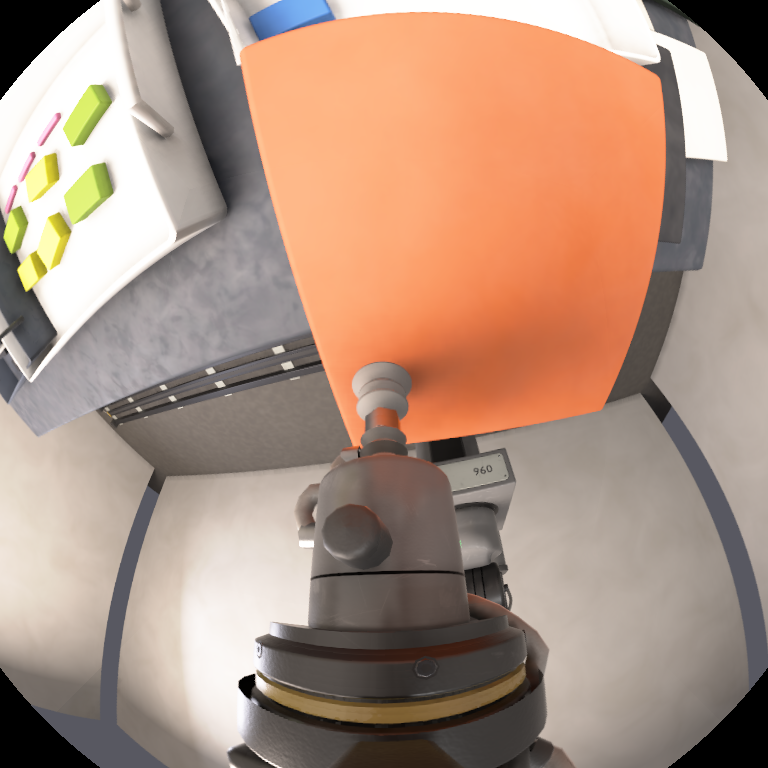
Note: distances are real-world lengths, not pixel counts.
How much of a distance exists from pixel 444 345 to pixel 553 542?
5.381 feet

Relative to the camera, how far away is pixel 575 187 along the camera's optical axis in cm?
6.4

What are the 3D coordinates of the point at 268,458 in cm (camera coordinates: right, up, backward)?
(-85.4, -55.1, -196.4)

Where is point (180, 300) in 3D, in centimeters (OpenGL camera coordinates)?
(-25.8, 10.6, -29.1)

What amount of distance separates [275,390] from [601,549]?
6.594ft

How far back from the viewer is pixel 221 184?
0.208 metres

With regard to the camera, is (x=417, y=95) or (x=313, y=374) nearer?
(x=417, y=95)

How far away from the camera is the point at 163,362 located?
353mm

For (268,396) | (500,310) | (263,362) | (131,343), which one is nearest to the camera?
(500,310)

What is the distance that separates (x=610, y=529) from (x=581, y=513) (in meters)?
0.214

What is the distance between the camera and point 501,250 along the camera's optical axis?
82 millimetres

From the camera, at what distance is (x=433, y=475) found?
0.232ft

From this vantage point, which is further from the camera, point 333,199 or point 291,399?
point 291,399

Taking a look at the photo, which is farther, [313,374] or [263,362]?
[313,374]

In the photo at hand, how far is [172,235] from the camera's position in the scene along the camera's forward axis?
0.154m

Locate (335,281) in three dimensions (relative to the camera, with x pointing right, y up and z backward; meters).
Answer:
(-0.016, 0.033, -0.089)

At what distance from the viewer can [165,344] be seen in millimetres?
332

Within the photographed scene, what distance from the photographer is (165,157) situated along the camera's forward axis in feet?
0.421

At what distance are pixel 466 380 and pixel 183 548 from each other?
259.4cm

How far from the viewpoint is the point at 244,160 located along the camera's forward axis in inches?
7.71

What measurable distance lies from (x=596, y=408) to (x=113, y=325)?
577mm

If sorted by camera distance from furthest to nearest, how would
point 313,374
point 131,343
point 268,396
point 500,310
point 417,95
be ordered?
1. point 268,396
2. point 313,374
3. point 131,343
4. point 500,310
5. point 417,95

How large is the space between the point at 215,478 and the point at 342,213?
105.07 inches
